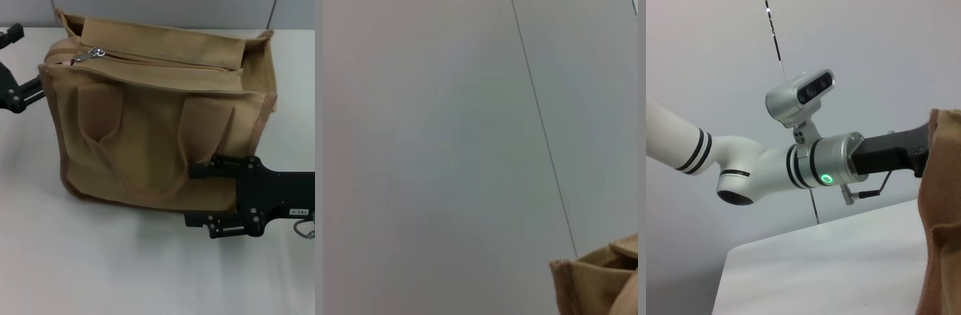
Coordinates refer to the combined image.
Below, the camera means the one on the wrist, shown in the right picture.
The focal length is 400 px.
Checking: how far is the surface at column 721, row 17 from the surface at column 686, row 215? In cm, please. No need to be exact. around 39cm
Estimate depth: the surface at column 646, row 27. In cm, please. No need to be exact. around 76cm
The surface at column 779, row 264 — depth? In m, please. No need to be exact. around 0.67m
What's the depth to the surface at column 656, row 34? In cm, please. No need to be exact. around 77cm
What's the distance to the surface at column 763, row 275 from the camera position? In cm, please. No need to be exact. around 64cm
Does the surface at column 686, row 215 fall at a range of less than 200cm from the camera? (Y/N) Y
